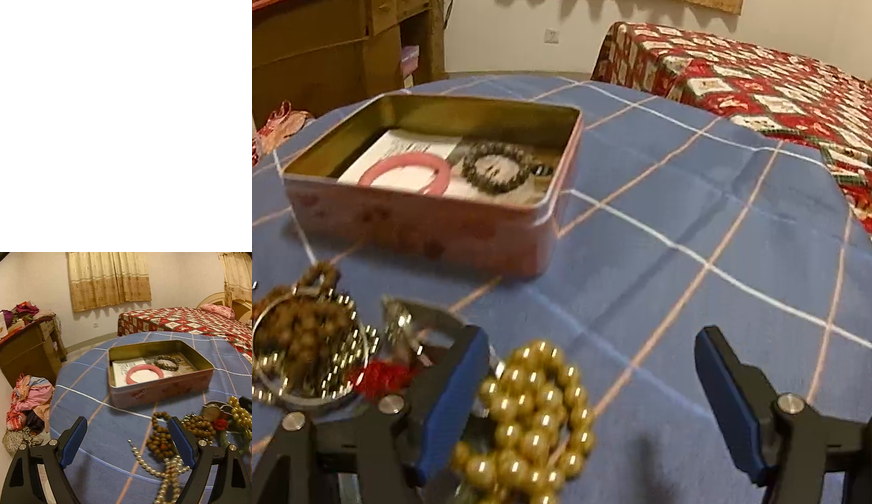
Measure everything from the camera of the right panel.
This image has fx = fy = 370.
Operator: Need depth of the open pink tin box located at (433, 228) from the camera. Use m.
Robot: 0.20 metres
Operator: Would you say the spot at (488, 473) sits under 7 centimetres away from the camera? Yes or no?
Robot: No
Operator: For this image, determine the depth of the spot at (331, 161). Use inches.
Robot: 10 inches
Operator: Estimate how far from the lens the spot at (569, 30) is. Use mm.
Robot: 1974 millimetres
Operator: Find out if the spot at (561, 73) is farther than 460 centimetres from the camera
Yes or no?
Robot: No
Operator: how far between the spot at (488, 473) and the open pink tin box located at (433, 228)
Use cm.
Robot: 13 centimetres
